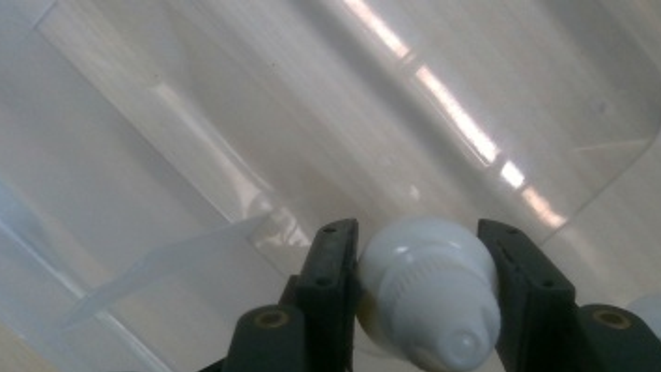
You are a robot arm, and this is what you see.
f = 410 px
Give your best guess for how wide the small white bottle at pixel <426, 294> is. Report lengths in cm.
3 centimeters
